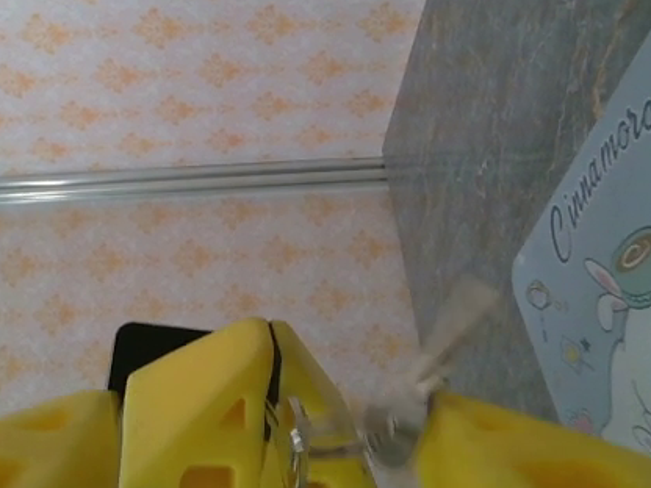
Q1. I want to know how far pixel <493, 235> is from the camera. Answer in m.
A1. 0.512

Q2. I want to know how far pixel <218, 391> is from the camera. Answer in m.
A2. 0.110

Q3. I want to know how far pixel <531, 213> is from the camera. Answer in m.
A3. 0.443

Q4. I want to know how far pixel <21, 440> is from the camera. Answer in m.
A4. 0.074

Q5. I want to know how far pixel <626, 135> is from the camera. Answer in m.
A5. 0.205

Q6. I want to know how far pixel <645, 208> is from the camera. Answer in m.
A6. 0.201

